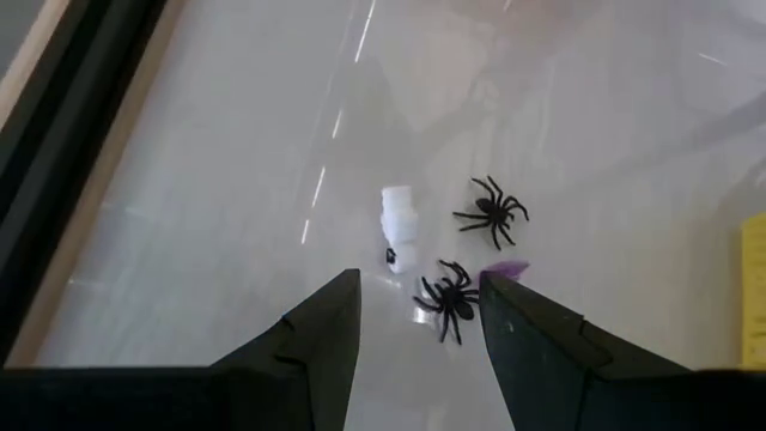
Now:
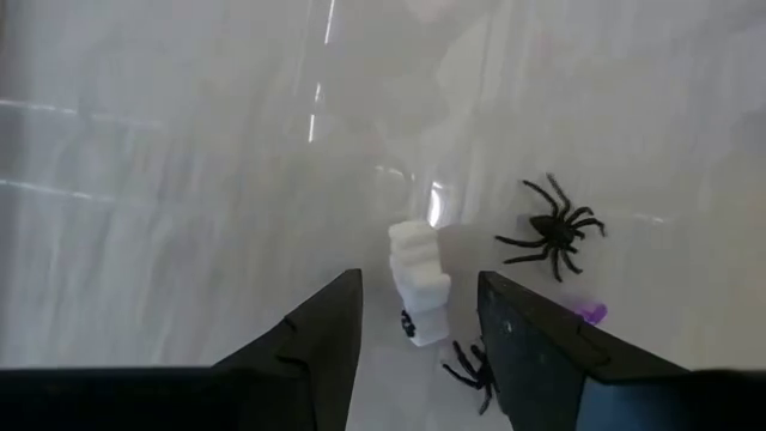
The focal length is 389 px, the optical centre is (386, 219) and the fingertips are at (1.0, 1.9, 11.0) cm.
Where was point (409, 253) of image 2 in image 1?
[394, 202]
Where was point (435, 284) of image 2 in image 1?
[409, 220]
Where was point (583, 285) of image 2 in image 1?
[514, 250]
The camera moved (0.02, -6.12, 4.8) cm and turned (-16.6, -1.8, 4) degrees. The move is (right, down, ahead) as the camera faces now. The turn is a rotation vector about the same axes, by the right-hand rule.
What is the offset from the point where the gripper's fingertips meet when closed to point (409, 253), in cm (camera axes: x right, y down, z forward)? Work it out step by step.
Match in image 1: (394, 202)
Lens distortion: small
Corrected for the turn = (394, 202) rotated by (16.6, 1.8, -4) degrees = (402, 83)
Parallax in y = 83 - 253 = -170 px
Pixels from centre = 83 - 219 = -136 px
Depth = (focal length · move down - pixels from centre · move ahead) / parallax = (389 · (-6.12) - (-136) · 4.8) / (-170) = (-2380.68 - (-652.8)) / (-170) = -1727.88 / (-170) = 10.2 cm
Right of the camera = (x - centre x) · depth / focal length = (409 - 386) · 10.2 / 389 = 0.6 cm
Down from the camera = (y - centre y) · depth / focal length = (253 - 219) · 10.2 / 389 = 0.9 cm
Offset = (right, down, depth) - fingertips = (0.6, 0.9, 10.2) - (1.0, 1.9, 11.0) = (-0.4, -1.0, -0.8) cm
Would the fingertips close on that exact spot? maybe
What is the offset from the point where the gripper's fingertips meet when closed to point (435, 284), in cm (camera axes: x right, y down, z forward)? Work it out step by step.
Match in image 1: (409, 220)
Lens distortion: small
Corrected for the turn = (409, 220) rotated by (16.6, 1.8, -4) degrees = (419, 102)
Parallax in y = 102 - 284 = -182 px
Pixels from centre = 102 - 219 = -117 px
Depth = (focal length · move down - pixels from centre · move ahead) / parallax = (389 · (-6.12) - (-117) · 4.8) / (-182) = (-2380.68 - (-561.6)) / (-182) = -1819.08 / (-182) = 10.0 cm
Right of the camera = (x - centre x) · depth / focal length = (435 - 386) · 10.0 / 389 = 1.3 cm
Down from the camera = (y - centre y) · depth / focal length = (284 - 219) · 10.0 / 389 = 1.7 cm
Offset = (right, down, depth) - fingertips = (1.3, 1.7, 10.0) - (1.0, 1.9, 11.0) = (0.3, -0.2, -1.0) cm
Would the fingertips close on that exact spot? yes
